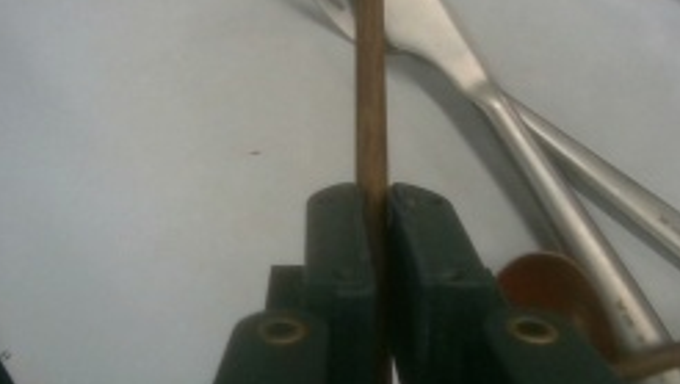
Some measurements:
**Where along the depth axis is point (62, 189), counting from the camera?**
19.2 cm

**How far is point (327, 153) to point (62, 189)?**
8.7 cm

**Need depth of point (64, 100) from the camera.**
20.1 cm

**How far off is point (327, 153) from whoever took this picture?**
19.3 cm

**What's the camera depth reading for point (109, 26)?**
21.0 cm

